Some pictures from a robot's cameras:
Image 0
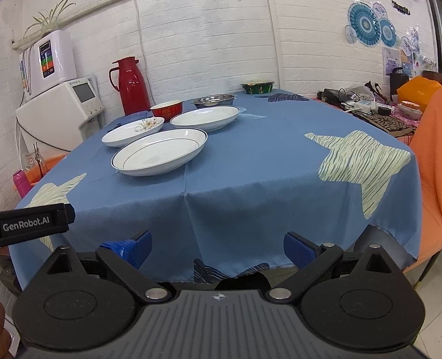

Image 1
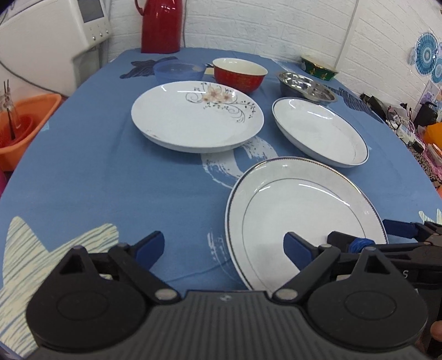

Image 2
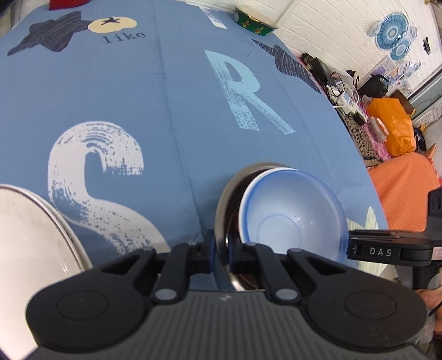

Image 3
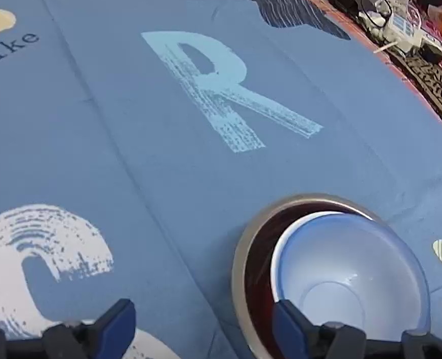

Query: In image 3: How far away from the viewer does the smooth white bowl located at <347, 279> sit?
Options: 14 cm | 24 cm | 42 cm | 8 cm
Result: 24 cm
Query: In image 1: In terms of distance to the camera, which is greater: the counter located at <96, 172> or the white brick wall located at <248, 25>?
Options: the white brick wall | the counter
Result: the white brick wall
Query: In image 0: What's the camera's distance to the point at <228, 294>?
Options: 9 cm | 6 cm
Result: 6 cm
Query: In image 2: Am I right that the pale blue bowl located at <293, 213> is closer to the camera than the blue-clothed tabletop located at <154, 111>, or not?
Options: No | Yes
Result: Yes
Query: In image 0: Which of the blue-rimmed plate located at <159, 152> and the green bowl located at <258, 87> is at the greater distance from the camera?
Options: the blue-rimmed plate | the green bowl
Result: the green bowl
